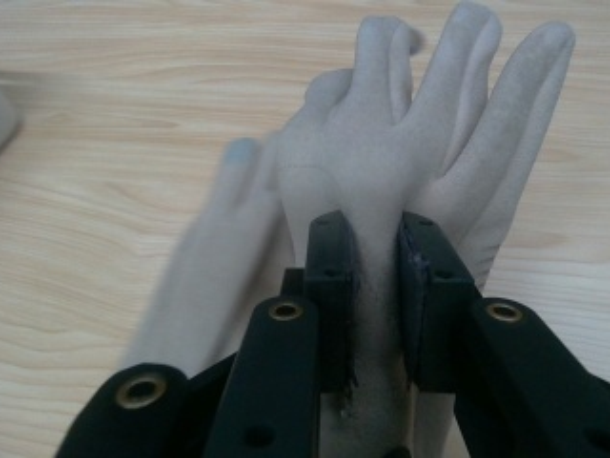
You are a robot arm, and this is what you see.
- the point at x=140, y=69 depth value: 35.1 centimetres.
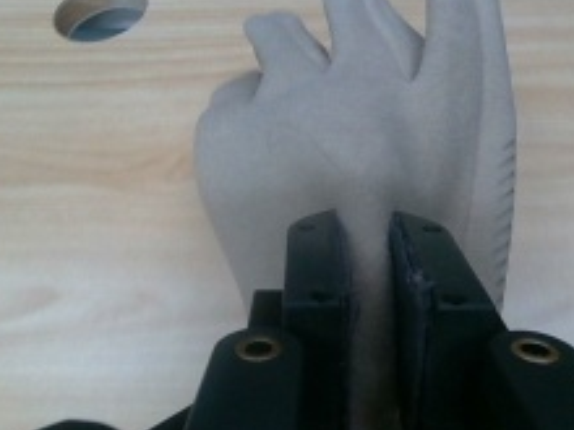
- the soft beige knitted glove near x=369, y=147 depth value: 14.3 centimetres.
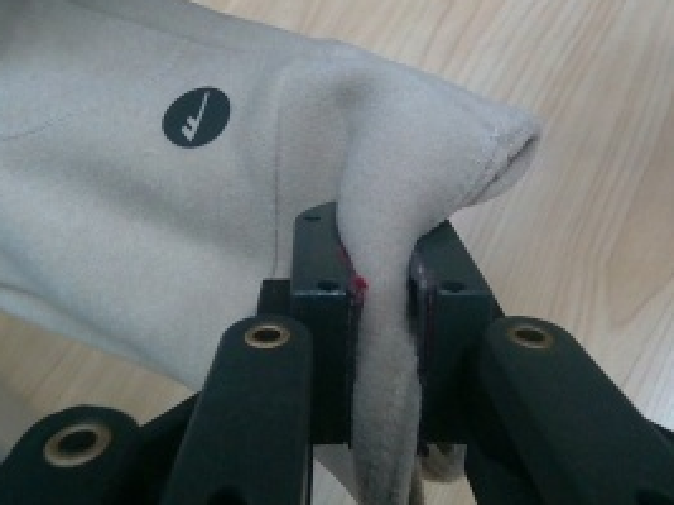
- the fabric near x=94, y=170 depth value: 13.7 centimetres.
